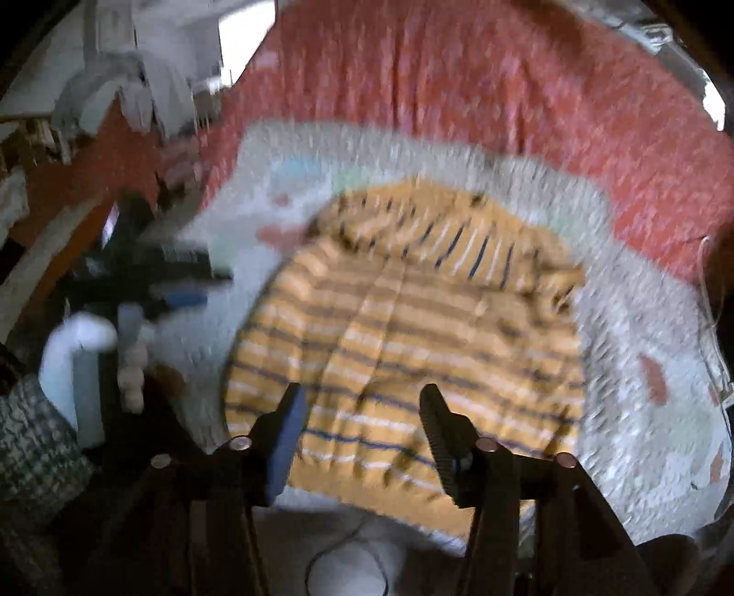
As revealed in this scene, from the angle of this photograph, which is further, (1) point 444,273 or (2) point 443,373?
(1) point 444,273

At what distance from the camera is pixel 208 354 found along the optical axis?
29.1 centimetres

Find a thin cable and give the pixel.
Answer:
(348, 539)

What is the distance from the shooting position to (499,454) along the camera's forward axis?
0.070 meters

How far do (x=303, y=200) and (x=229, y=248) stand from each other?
7.06 inches

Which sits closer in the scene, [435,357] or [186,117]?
[435,357]

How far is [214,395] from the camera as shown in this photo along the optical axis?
267 mm

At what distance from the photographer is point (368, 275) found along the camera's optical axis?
1.028 ft

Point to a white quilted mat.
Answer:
(642,321)

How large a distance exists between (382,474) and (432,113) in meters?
0.620

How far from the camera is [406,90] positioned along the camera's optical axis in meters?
0.454

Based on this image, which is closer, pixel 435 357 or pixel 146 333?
pixel 146 333

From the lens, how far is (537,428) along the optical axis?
22.3 centimetres

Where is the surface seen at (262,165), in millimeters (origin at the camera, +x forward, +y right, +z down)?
(581, -240, -358)

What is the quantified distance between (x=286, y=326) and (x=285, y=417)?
0.199 m

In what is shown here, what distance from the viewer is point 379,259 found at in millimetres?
334

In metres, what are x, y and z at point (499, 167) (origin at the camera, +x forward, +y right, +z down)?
(0.470, 0.278, -0.300)

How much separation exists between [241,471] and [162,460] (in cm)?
2.8

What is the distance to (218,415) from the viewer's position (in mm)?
255
